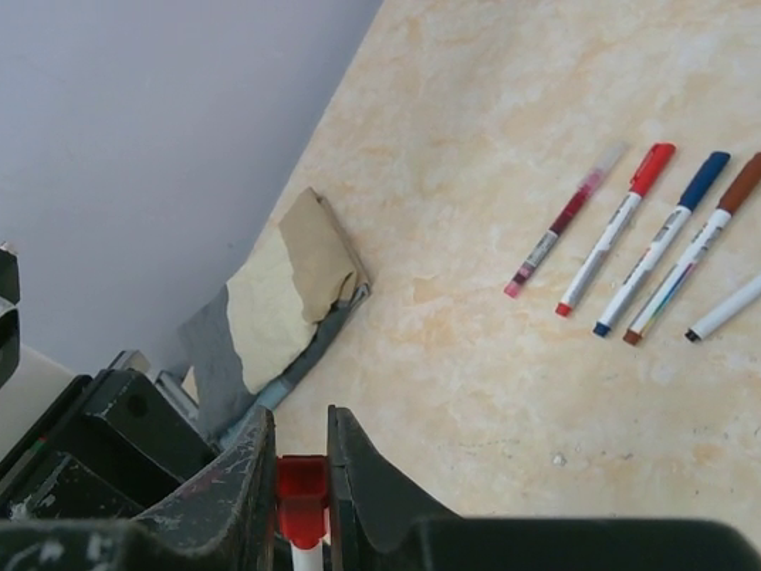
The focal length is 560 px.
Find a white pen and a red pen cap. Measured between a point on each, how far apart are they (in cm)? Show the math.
White pen: pixel (717, 159), depth ≈ 36.0 cm
Red pen cap: pixel (660, 152), depth ≈ 38.9 cm
Difference across the image ≈ 2.5 cm
Depth difference = 38.9 - 36.0 = 2.9 cm
Distance = √(difference across the image² + depth difference²) = √(2.5² + 2.9²) = 3.8 cm
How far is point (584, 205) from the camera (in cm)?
42.9
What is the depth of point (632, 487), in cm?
33.9
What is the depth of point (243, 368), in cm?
62.3
